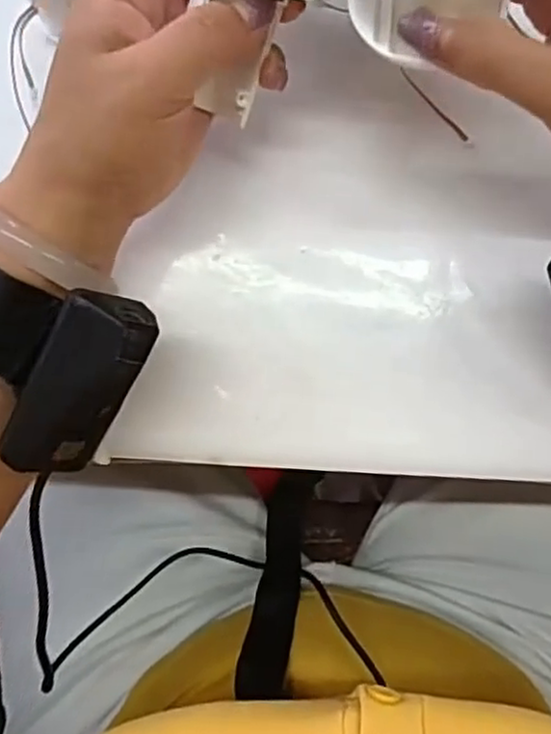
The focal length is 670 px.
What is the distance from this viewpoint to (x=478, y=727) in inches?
9.79

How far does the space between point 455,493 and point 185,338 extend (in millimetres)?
270

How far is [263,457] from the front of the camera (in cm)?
31.5

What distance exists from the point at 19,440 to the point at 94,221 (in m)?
0.09

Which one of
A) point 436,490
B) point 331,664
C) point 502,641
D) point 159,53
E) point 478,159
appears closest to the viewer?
point 159,53

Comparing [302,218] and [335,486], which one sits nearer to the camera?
[302,218]

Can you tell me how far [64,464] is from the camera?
0.890ft

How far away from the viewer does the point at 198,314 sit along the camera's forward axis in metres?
0.31

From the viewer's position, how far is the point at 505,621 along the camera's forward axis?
428 millimetres

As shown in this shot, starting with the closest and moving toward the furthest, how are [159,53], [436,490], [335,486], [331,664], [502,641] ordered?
[159,53] < [331,664] < [502,641] < [436,490] < [335,486]

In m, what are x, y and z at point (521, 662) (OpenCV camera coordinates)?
(0.149, 0.175, 0.417)

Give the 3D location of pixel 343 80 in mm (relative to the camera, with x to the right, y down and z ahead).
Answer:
(33, -142, 314)

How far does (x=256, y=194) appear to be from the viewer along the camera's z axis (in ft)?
1.06

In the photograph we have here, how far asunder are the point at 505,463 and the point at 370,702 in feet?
0.39

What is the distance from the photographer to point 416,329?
1.034 ft

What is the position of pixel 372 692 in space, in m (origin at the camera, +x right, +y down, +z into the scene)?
(0.037, 0.117, 0.261)

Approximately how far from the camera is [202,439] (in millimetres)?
312

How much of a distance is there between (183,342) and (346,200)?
10.4cm

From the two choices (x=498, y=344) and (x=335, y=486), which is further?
(x=335, y=486)

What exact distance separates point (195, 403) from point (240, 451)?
0.098 ft

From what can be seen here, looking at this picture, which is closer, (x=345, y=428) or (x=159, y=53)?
(x=159, y=53)

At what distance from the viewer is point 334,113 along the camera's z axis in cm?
31.8

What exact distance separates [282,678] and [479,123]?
0.968 feet
